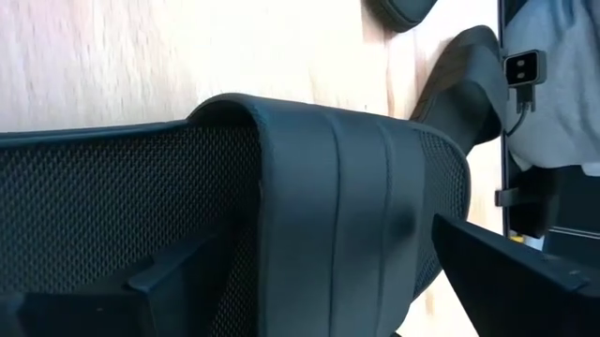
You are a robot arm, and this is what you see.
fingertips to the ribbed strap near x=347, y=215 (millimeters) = 12
